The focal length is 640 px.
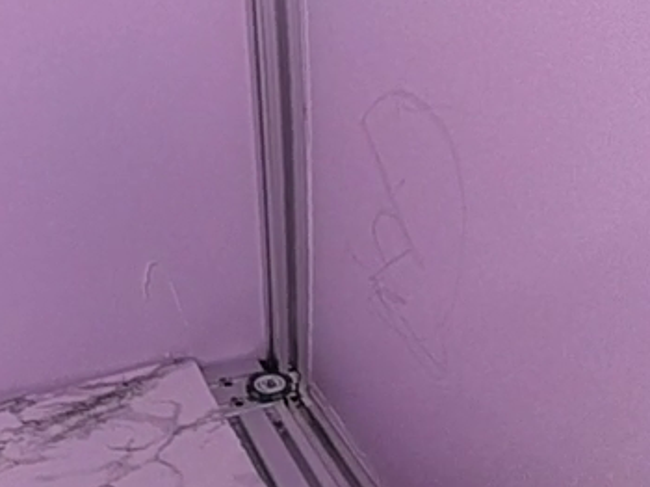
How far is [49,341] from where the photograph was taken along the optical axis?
0.47 m

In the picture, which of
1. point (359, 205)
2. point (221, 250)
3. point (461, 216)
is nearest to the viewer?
point (461, 216)

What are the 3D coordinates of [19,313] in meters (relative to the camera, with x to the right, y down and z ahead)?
(-0.236, 0.053, 0.454)

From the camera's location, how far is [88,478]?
39.8 centimetres

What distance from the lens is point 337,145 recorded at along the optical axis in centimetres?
42.7

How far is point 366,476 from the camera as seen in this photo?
0.45 m

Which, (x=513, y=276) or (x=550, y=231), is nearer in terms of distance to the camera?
(x=550, y=231)

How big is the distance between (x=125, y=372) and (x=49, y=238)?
0.14 meters

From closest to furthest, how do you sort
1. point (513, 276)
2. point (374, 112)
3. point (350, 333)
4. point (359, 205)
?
point (513, 276)
point (374, 112)
point (359, 205)
point (350, 333)

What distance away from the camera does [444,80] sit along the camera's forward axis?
30.7 centimetres

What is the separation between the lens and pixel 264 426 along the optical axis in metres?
0.49

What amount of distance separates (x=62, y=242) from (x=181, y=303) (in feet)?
0.37

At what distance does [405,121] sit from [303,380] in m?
0.28

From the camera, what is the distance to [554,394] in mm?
270

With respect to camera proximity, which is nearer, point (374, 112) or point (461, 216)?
point (461, 216)

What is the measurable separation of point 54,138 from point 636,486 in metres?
0.41

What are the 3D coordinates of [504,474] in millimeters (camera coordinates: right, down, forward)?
(96, 117, 311)

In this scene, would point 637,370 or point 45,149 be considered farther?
point 45,149

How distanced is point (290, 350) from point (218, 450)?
0.436 ft

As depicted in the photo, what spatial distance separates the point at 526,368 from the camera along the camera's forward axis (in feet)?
0.94

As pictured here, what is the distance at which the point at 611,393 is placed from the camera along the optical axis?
23.6 centimetres

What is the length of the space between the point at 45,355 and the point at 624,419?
0.43 m

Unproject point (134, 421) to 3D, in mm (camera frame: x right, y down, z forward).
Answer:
(-143, 136, 459)
